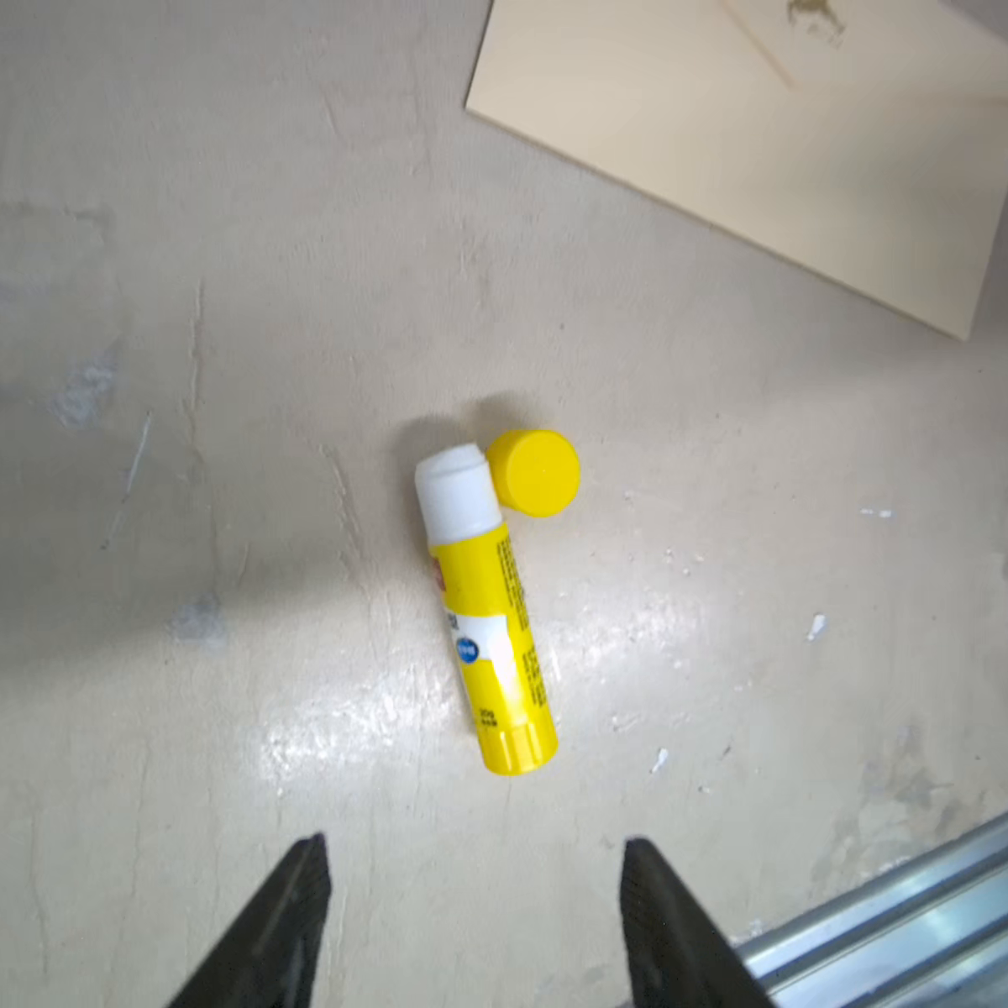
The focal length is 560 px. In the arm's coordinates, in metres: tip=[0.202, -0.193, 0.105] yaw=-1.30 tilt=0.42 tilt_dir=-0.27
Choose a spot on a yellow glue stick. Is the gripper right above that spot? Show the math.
Yellow glue stick: pixel (476, 572)
Where the gripper would land: (406, 618)
Offset right in the picture ~ 0.019 m
Offset up in the picture ~ 0.019 m
Picture right, in the arm's axes = (cos(yaw), sin(yaw)) = (cos(-1.30), sin(-1.30)) = (0.267, -0.964)
Picture up, in the arm's axes = (-sin(yaw), cos(yaw)) = (0.964, 0.267)
Move = offset right * picture right + offset up * picture up = 0.019 * (0.267, -0.964) + 0.019 * (0.964, 0.267) = (0.023, -0.013) m
New position = tip + move = (0.202, -0.193) + (0.023, -0.013) = (0.225, -0.206) m
Length of the move = sqrt(0.023**2 + (-0.013)**2) = 0.026 m
Lined up (within 0.02 m)? 0.026 >= 0.02, so no
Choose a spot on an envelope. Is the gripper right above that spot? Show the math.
Envelope: pixel (823, 123)
Where the gripper would land: (406, 618)
Offset right in the picture ~ 0.159 m
Offset up in the picture ~ 0.163 m
Picture right, in the arm's axes = (cos(yaw), sin(yaw)) = (cos(-1.30), sin(-1.30)) = (0.267, -0.964)
Picture up, in the arm's axes = (-sin(yaw), cos(yaw)) = (0.964, 0.267)
Move = offset right * picture right + offset up * picture up = 0.159 * (0.267, -0.964) + 0.163 * (0.964, 0.267) = (0.200, -0.110) m
New position = tip + move = (0.202, -0.193) + (0.200, -0.110) = (0.402, -0.303) m
Length of the move = sqrt(0.200**2 + (-0.110)**2) = 0.228 m
Lined up (within 0.02 m)? 0.228 >= 0.02, so no
